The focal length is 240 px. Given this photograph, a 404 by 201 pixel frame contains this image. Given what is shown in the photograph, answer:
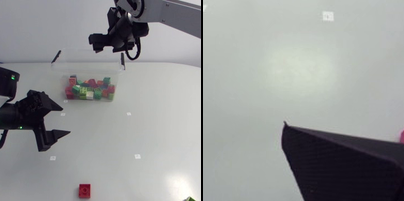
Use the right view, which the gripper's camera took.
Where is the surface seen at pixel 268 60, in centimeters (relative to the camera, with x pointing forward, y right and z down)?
(28.6, -4.1, -4.8)

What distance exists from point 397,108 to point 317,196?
0.665ft

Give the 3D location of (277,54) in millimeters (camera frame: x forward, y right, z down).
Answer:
(291, -31, -56)

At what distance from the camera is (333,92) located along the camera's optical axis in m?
0.268

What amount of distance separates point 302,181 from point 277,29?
250mm

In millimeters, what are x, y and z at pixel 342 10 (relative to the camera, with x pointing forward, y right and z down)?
(330, 63, -123)

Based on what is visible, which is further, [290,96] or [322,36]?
[322,36]

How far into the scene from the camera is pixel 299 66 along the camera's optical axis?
0.282 metres

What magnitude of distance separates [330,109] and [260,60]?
104 mm

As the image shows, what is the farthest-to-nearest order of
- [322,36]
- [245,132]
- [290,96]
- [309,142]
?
[322,36], [290,96], [245,132], [309,142]

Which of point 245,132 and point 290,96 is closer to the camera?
point 245,132

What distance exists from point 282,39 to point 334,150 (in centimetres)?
24.6

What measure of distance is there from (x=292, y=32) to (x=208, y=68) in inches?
4.60

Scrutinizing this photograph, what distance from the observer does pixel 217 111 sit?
0.252 meters

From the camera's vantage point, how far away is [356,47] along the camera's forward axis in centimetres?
29.8

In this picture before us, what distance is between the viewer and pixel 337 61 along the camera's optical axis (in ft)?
0.942

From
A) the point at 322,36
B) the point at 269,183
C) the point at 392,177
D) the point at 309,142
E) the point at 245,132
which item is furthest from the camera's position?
the point at 322,36

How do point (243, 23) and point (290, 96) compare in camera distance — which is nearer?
point (290, 96)

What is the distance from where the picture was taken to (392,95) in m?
0.268

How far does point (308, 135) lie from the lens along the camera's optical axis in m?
0.091

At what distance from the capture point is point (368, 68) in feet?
0.931

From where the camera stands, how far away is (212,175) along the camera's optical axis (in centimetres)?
21.9

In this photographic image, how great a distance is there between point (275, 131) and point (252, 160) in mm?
37
